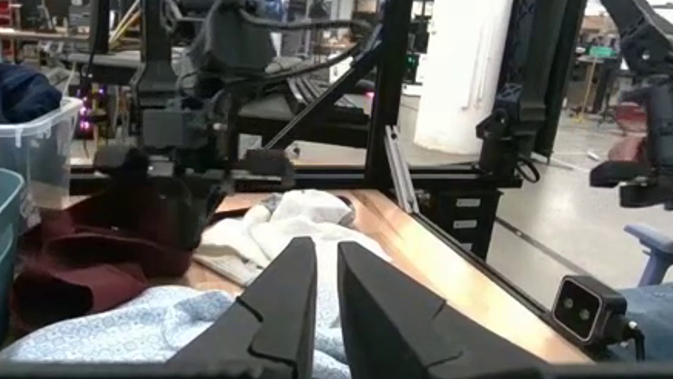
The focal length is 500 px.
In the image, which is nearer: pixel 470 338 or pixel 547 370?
pixel 547 370

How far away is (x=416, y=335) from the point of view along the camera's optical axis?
0.068 metres

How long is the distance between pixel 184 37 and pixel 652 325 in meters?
0.498

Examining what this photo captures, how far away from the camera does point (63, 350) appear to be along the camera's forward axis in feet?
0.945

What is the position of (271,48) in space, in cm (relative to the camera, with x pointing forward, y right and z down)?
(44.7, -6.0, -12.9)

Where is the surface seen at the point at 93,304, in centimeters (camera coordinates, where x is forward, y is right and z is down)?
(35.5, -18.1, 8.6)

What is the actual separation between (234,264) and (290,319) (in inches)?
19.38

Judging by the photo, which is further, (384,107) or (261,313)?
(384,107)

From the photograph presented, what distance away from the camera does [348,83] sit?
0.796m

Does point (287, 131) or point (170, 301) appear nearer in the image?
point (170, 301)

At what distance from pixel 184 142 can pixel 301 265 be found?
0.356m

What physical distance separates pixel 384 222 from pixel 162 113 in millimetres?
383

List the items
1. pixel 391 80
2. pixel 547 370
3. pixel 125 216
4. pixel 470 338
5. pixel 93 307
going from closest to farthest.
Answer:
pixel 547 370 < pixel 470 338 < pixel 93 307 < pixel 125 216 < pixel 391 80

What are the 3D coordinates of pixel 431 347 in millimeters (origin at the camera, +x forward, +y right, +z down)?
(64, 12, 20)

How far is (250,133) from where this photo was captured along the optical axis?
3.589 ft

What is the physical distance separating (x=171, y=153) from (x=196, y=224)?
72mm

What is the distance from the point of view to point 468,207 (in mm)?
926

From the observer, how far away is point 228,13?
16.65 inches

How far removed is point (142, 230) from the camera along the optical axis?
48.0 centimetres

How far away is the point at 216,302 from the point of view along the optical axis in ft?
1.189

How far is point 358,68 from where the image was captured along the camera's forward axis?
78.4 centimetres

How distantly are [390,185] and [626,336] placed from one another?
1.439ft

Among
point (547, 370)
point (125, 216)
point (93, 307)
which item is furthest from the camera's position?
point (125, 216)
